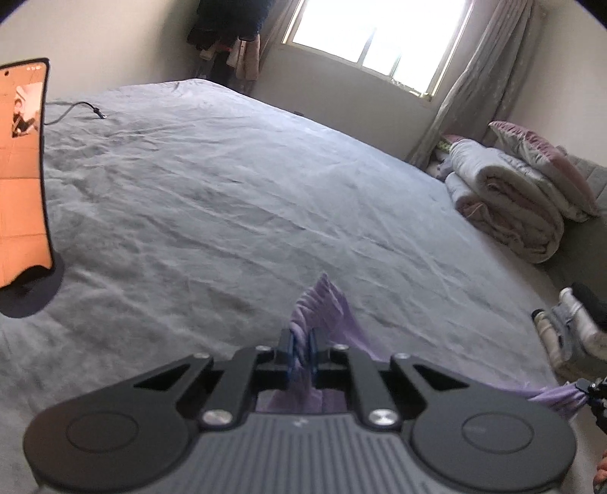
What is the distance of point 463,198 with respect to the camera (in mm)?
905

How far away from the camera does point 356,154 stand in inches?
38.10

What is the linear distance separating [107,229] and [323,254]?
0.837 feet

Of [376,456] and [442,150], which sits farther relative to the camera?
[442,150]

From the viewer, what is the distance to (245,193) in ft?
1.340

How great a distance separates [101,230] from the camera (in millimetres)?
239

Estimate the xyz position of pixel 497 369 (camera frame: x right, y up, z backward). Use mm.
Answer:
(266, -137, -298)

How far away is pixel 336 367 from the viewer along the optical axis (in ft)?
0.320

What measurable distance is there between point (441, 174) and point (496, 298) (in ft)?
4.390

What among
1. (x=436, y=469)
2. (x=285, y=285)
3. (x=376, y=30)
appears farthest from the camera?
(x=376, y=30)

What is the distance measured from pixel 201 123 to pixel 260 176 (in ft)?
1.097

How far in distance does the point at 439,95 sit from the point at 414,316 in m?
2.343

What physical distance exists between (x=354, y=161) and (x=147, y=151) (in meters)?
0.629

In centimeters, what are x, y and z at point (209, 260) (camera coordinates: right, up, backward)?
(-8.9, 0.7, -27.1)

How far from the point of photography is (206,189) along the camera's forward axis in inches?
14.87

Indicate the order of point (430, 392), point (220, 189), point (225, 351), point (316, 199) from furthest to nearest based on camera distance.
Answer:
point (316, 199)
point (220, 189)
point (225, 351)
point (430, 392)

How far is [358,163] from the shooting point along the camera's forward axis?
84.9 centimetres

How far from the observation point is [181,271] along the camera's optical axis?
245mm

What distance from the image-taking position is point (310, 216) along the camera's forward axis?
42.9cm

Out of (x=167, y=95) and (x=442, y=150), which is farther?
(x=442, y=150)

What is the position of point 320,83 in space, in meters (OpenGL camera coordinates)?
(0.173, 1.523, -2.003)

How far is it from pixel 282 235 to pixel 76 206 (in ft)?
0.863

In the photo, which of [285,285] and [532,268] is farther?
[532,268]
